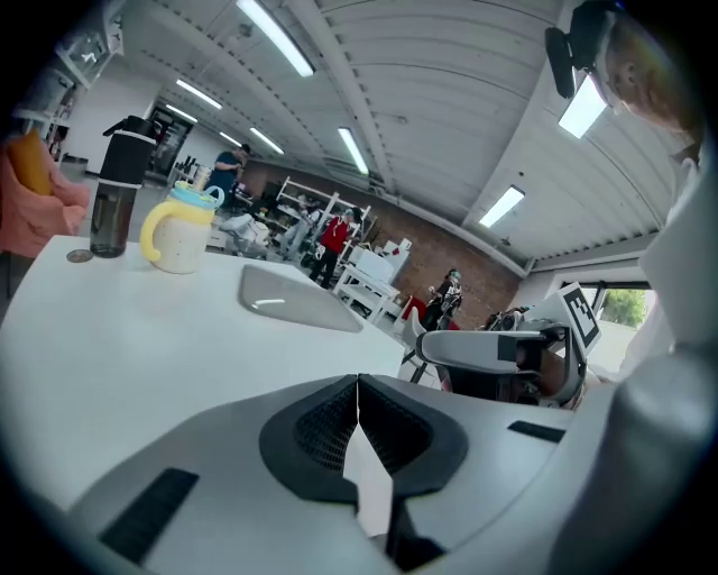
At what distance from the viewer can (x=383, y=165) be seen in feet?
9.332

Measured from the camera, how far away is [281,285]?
1.509 ft

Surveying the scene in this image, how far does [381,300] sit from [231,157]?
10.169ft

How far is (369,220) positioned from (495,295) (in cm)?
330.9

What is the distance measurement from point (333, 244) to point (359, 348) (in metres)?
1.972

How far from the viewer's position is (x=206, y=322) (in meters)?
0.202

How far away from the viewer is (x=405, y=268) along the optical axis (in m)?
3.657

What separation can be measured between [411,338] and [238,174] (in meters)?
3.432

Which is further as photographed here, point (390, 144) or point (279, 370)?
point (390, 144)

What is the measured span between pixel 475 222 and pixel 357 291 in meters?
2.787

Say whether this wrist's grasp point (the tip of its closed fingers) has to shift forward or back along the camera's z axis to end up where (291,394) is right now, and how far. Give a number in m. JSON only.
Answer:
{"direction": "back", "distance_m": 0.036}

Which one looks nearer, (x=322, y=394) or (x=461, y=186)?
(x=322, y=394)

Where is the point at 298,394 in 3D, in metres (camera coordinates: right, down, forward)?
(-0.030, 0.052, 0.074)

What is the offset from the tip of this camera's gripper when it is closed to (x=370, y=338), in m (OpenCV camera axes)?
(0.027, 0.087, 0.375)

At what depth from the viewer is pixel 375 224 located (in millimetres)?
3795

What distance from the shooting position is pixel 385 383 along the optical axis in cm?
8.9

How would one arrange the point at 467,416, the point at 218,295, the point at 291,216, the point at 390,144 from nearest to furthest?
the point at 467,416, the point at 218,295, the point at 390,144, the point at 291,216

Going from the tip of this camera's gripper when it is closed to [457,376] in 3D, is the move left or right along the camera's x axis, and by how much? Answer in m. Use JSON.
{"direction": "right", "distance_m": 0.072}

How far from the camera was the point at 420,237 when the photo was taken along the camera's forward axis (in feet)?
11.673

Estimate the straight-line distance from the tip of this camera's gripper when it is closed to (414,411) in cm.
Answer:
5.2

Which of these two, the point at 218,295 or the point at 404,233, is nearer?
the point at 218,295

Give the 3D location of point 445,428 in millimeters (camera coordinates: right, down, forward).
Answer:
(32, 51, 48)

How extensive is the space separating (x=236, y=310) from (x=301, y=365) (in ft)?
0.513

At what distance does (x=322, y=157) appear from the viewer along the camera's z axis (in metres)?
3.419

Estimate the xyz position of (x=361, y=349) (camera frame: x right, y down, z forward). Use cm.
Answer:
(0.7, 14.4, 40.0)

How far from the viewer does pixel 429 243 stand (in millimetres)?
3507

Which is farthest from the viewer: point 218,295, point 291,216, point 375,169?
point 291,216
